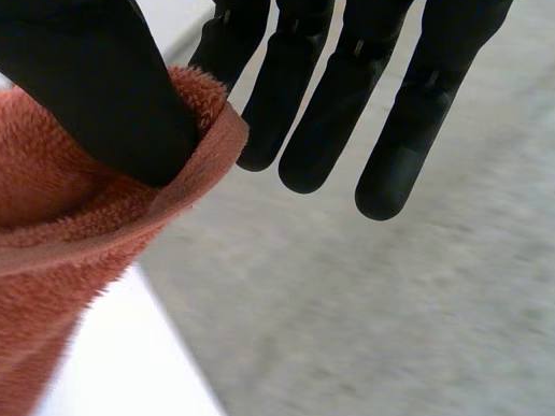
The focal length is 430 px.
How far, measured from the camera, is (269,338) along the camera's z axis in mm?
633

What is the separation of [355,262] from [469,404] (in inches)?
8.70

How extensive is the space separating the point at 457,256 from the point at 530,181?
5.40 inches

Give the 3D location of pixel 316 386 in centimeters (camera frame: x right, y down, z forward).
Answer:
(5.3, 24.6, 58.8)

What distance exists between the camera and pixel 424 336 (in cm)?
56.3

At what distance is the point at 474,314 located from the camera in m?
0.551

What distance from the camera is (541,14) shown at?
644mm

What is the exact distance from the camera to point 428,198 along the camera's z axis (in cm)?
61.7

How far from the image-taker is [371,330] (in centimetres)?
58.8

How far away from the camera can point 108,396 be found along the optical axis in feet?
1.481

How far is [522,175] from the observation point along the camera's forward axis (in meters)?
0.583

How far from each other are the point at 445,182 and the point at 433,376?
262 millimetres

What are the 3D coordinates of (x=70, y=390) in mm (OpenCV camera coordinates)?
(-213, 188, 421)

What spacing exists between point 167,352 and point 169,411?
3.88 inches

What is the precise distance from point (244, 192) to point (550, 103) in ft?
1.517

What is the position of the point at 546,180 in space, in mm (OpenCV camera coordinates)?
(349, -37, 571)

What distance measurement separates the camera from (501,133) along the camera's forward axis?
60.8 centimetres

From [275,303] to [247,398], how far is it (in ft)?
0.464

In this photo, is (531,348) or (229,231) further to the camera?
(229,231)
